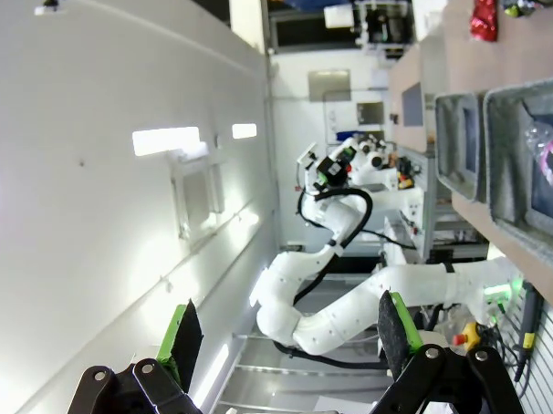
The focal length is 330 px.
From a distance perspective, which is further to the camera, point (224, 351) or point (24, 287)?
point (224, 351)

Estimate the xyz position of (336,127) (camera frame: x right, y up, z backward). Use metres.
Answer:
(1.147, 1.534, -6.239)

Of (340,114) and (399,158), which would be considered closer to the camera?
(399,158)

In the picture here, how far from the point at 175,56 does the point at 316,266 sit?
2686 millimetres

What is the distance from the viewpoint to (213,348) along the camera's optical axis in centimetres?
335.5

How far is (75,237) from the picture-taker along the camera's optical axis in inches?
65.04

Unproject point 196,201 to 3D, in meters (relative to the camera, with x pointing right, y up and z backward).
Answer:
(-0.776, 0.060, -3.196)

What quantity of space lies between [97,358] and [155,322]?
683mm

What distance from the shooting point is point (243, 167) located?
4.651 metres

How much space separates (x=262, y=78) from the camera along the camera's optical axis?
580.8 centimetres

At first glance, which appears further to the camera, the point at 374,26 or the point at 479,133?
the point at 374,26

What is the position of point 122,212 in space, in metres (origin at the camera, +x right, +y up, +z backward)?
(-1.037, -0.035, -2.099)

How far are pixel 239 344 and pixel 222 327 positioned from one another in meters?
0.603

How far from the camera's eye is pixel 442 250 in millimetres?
1872

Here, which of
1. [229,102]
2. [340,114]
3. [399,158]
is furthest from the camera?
[340,114]

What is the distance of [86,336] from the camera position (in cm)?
163.6

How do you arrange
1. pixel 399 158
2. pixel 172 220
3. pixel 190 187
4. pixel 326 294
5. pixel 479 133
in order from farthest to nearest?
pixel 326 294 > pixel 190 187 > pixel 172 220 > pixel 399 158 > pixel 479 133

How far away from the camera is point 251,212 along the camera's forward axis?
491.9 centimetres

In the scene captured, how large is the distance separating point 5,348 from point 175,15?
3.055 m

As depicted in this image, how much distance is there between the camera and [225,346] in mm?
3679

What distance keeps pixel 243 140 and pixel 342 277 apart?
2.770 m

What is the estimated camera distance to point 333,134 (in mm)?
6266

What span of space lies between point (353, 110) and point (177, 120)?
13.740ft
